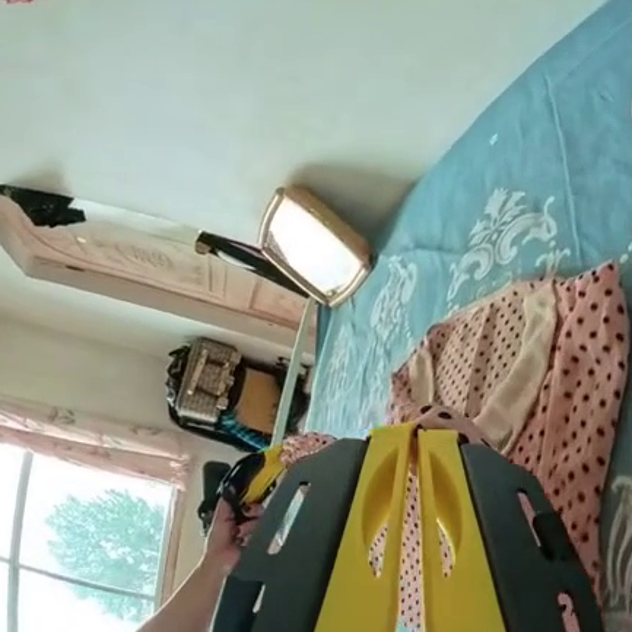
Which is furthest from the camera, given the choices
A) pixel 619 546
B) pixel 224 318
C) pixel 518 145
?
pixel 224 318

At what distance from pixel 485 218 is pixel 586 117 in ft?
0.924

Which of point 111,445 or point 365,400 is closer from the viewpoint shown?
point 365,400

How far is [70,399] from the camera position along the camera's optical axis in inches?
154.34

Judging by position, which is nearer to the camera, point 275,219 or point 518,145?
point 518,145

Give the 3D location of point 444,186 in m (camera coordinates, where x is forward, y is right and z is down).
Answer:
(1.065, 0.324, -0.361)

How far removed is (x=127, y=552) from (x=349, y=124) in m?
4.457

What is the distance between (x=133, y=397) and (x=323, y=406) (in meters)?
3.125

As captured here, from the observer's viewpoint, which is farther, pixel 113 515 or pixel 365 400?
pixel 113 515

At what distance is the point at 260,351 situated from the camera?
350.3 cm

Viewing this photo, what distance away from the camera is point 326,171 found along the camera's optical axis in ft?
4.642

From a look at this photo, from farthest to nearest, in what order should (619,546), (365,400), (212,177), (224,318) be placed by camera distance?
(224,318)
(212,177)
(365,400)
(619,546)

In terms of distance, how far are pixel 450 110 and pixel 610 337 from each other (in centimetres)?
90.4

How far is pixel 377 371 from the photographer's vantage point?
1.100 metres

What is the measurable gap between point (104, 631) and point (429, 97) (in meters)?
5.294

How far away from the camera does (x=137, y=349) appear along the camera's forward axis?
13.564 ft

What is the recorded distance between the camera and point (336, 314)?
1.823 meters

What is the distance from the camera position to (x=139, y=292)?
3.094 m

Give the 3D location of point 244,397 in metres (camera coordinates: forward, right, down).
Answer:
(3.514, -0.629, 0.674)

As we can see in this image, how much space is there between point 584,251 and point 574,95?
356 mm

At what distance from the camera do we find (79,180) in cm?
176.4

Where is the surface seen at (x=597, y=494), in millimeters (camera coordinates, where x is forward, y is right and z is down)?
(299, 267, 157)

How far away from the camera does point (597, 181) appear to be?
0.485m
